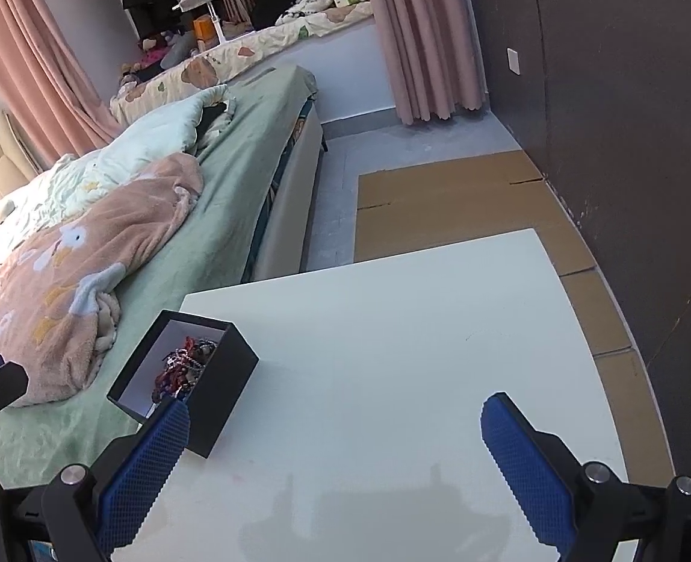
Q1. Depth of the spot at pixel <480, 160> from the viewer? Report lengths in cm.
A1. It's roughly 133.3 centimeters from the lens.

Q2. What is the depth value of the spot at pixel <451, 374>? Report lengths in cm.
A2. Somewhere near 29.3 centimeters.

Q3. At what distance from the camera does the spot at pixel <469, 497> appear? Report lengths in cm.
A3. The camera is 21.8 centimeters from the spot at pixel <469, 497>.

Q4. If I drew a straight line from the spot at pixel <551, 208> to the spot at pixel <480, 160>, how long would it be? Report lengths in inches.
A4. 15.9 inches

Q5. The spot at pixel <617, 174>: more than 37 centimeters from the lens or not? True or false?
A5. true

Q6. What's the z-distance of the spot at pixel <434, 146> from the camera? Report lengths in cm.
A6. I'd estimate 150.5 centimeters.

